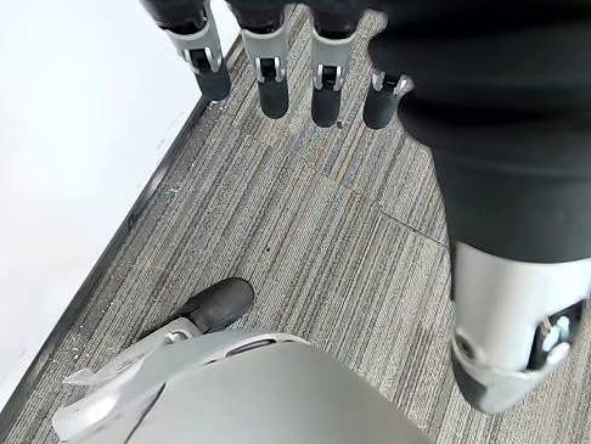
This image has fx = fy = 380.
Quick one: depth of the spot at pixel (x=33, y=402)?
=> Relative to the camera, the spot at pixel (x=33, y=402) sits at a depth of 507 mm.
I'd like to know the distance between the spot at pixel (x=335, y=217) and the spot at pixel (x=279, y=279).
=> Between the spot at pixel (x=335, y=217) and the spot at pixel (x=279, y=279), the distance is 145 mm.
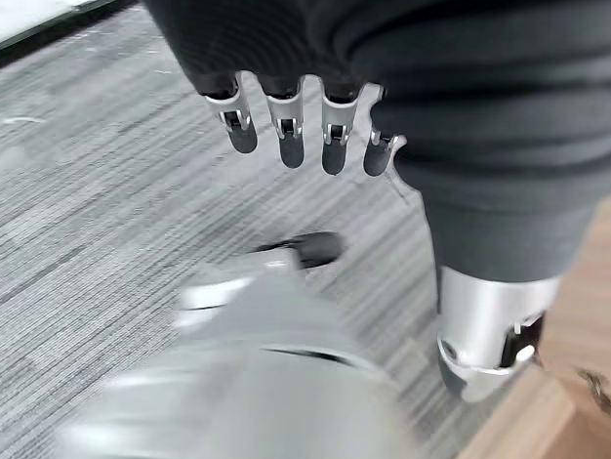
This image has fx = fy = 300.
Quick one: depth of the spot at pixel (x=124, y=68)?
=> Relative to the camera, the spot at pixel (x=124, y=68) sits at a depth of 642 mm.
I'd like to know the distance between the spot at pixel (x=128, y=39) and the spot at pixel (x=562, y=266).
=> Between the spot at pixel (x=128, y=39) and the spot at pixel (x=562, y=266), the distance is 819 mm.
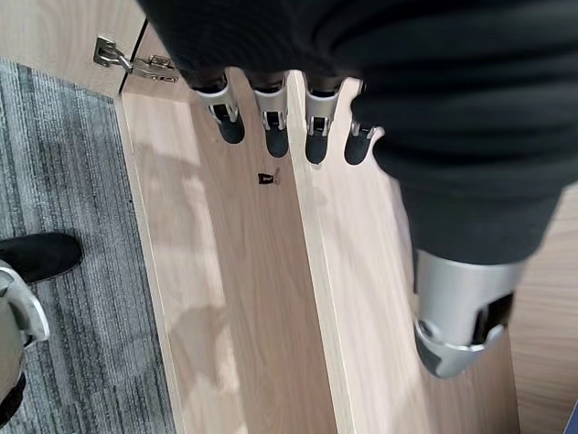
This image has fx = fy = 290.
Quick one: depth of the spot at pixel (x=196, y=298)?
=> Relative to the camera, the spot at pixel (x=196, y=298) sits at a depth of 513 mm.
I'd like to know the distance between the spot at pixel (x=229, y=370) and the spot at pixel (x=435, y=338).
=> Between the spot at pixel (x=229, y=370) and the spot at pixel (x=435, y=338), the distance is 539 mm.
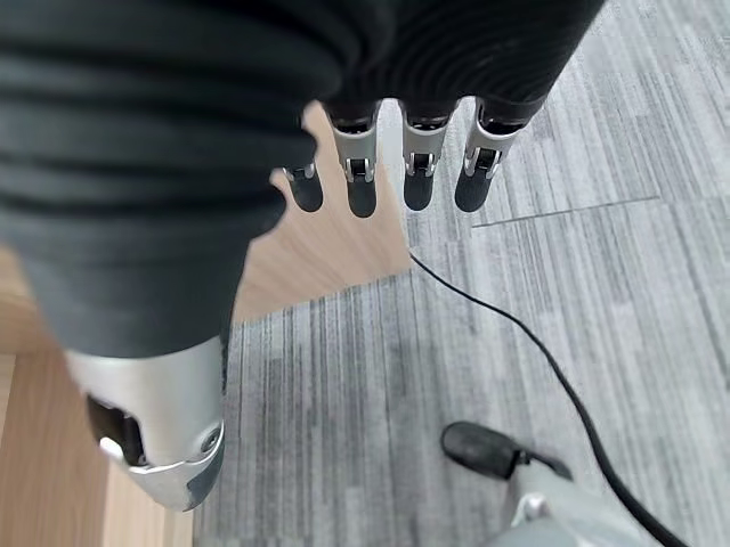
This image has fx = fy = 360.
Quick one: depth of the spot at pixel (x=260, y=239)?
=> Relative to the camera, the spot at pixel (x=260, y=239) sits at a depth of 424 mm.
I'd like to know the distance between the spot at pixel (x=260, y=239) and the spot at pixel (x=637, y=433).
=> Between the spot at pixel (x=260, y=239) and the spot at pixel (x=637, y=433), the distance is 596 mm.
